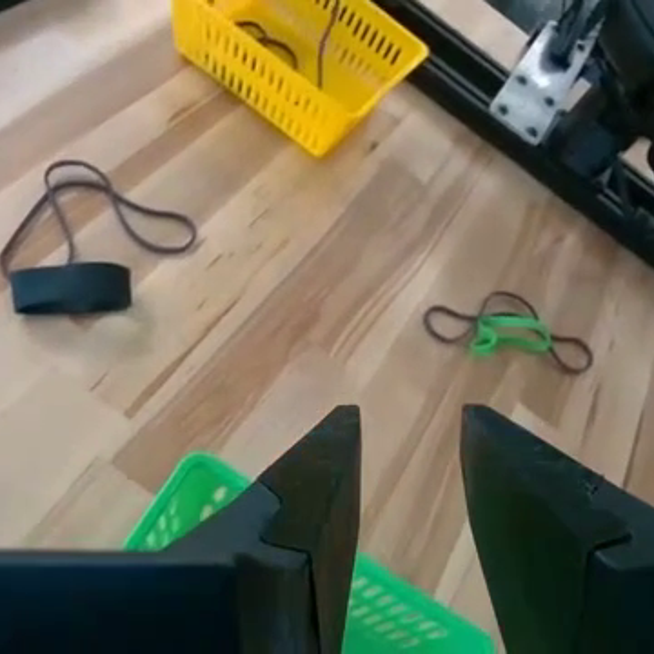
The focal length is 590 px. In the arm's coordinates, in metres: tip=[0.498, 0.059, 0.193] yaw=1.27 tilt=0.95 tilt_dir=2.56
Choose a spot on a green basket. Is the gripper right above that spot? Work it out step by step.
Green basket: pixel (398, 620)
Spot straight below the gripper: (230, 584)
Offset right in the picture ≈ 0.071 m
Offset up in the picture ≈ -0.015 m
Picture right, in the arm's axes = (cos(yaw), sin(yaw)) = (cos(1.27), sin(1.27)) = (0.296, 0.955)
Picture up, in the arm's axes = (-sin(yaw), cos(yaw)) = (-0.955, 0.296)
Move = offset right * picture right + offset up * picture up = 0.071 * (0.296, 0.955) + (-0.015) * (-0.955, 0.296) = (0.035, 0.063) m
New position = tip + move = (0.498, 0.059) + (0.035, 0.063) = (0.533, 0.122) m
Length of the move = sqrt(0.035^2 + 0.063^2) = 0.072 m
Lined up (within 0.02 m)? 0.072 >= 0.02, so no
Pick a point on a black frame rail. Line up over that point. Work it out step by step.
Black frame rail: pixel (458, 79)
Spot straight below the gripper: (230, 584)
Offset right in the picture ≈ 0.133 m
Offset up in the picture ≈ 0.386 m
Picture right, in the arm's axes = (cos(yaw), sin(yaw)) = (cos(1.27), sin(1.27)) = (0.296, 0.955)
Picture up, in the arm's axes = (-sin(yaw), cos(yaw)) = (-0.955, 0.296)
Move = offset right * picture right + offset up * picture up = 0.133 * (0.296, 0.955) + 0.386 * (-0.955, 0.296) = (-0.329, 0.241) m
New position = tip + move = (0.498, 0.059) + (-0.329, 0.241) = (0.169, 0.300) m
Length of the move = sqrt((-0.329)^2 + 0.241^2) = 0.408 m
Lined up to begin with (within 0.02 m)? 0.408 >= 0.02, so no
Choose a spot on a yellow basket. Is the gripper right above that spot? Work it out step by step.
Yellow basket: pixel (373, 51)
Spot straight below the gripper: (230, 584)
Offset right in the picture ≈ 0.054 m
Offset up in the picture ≈ 0.366 m
Picture right, in the arm's axes = (cos(yaw), sin(yaw)) = (cos(1.27), sin(1.27)) = (0.296, 0.955)
Picture up, in the arm's axes = (-sin(yaw), cos(yaw)) = (-0.955, 0.296)
Move = offset right * picture right + offset up * picture up = 0.054 * (0.296, 0.955) + 0.366 * (-0.955, 0.296) = (-0.334, 0.160) m
New position = tip + move = (0.498, 0.059) + (-0.334, 0.160) = (0.164, 0.219) m
Length of the move = sqrt((-0.334)^2 + 0.160^2) = 0.370 m
Lined up (within 0.02 m)? 0.370 >= 0.02, so no
